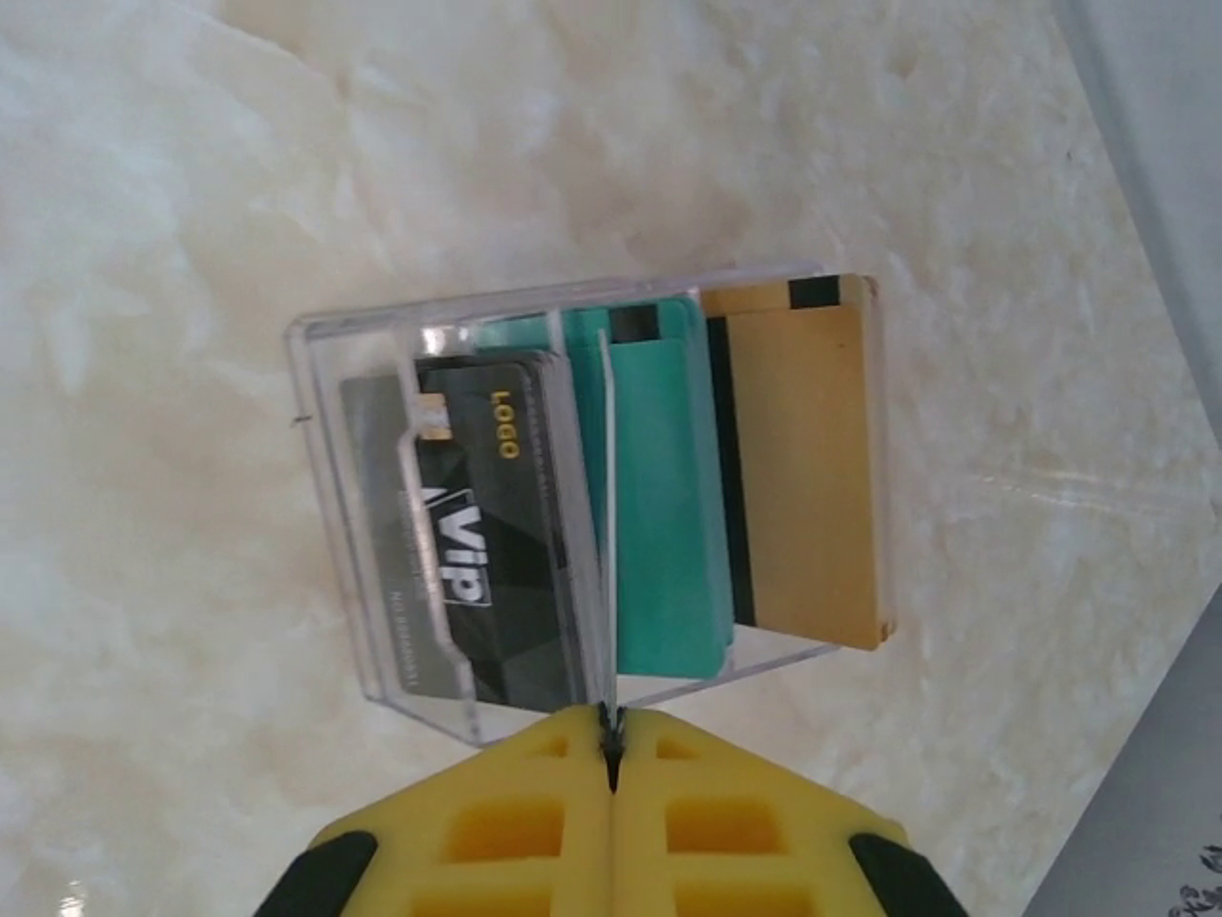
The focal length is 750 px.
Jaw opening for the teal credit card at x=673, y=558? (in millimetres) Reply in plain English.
About 30 millimeters, judging by the image.
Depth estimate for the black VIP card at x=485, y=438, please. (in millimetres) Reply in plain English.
That's 174 millimeters.
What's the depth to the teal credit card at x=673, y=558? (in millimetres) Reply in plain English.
Its depth is about 182 millimeters.
